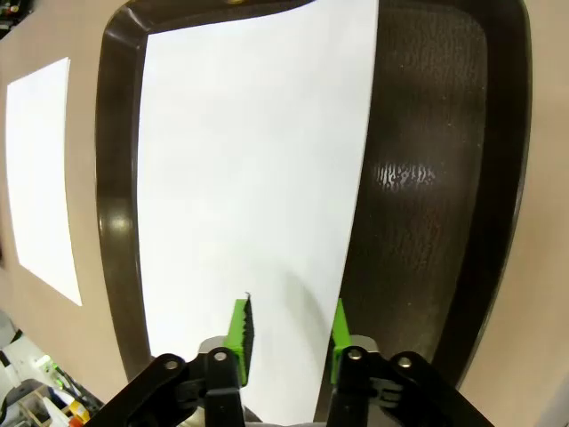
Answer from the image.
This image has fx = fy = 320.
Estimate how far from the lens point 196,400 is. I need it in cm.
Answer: approximately 9.3 centimetres
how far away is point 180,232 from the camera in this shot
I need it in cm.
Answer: approximately 23.3 centimetres
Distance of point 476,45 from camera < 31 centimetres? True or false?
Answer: true
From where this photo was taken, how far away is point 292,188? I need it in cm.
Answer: approximately 19.0 centimetres
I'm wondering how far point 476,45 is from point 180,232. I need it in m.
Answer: approximately 0.232 metres
